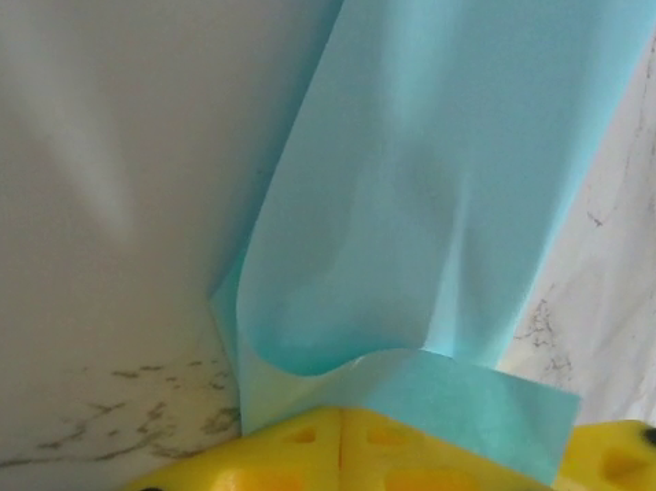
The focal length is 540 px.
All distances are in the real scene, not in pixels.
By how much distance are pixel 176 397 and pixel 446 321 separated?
6.3cm

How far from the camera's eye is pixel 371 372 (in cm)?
9.5

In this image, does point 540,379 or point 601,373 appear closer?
point 540,379

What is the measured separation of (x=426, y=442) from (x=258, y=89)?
5.2 centimetres

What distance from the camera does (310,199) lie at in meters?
0.072

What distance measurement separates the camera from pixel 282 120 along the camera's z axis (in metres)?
0.065

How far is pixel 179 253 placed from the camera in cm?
6.0

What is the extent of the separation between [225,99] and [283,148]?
0.010 m

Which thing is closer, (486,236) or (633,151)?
(486,236)

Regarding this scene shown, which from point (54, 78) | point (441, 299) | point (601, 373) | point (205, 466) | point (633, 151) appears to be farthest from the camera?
point (601, 373)

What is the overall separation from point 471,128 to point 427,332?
40 millimetres

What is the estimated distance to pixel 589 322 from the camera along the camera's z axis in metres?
0.200

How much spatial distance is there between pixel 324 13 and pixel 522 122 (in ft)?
0.198

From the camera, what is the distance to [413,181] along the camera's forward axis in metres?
0.088

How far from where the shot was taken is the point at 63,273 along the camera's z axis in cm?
5.1

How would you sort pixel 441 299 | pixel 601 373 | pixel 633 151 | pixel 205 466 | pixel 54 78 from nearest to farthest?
pixel 54 78
pixel 205 466
pixel 441 299
pixel 633 151
pixel 601 373

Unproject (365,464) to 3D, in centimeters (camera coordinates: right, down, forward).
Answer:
(0.5, 2.9, 6.9)

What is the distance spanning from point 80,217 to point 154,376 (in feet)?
0.070

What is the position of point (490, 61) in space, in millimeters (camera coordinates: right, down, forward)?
(28, -32, 95)

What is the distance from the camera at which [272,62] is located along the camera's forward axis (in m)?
0.062

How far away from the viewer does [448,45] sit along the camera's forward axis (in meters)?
0.084

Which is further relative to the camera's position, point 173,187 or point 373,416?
point 373,416

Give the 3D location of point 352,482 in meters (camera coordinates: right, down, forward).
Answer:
(0.003, 0.029, 0.065)
